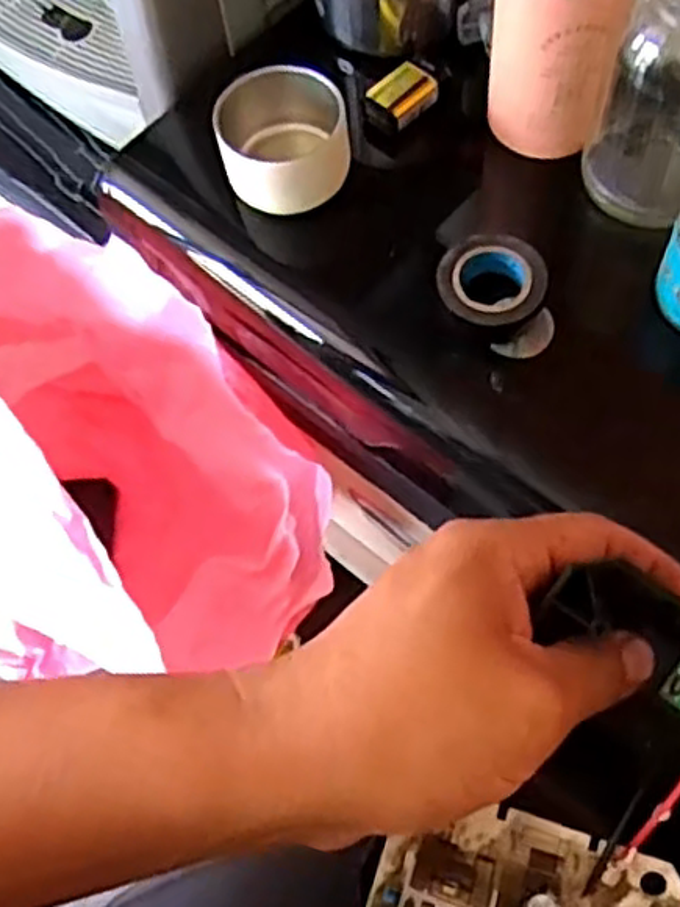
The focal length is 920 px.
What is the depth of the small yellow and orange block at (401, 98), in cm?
50.8
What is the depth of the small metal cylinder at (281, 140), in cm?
48.5
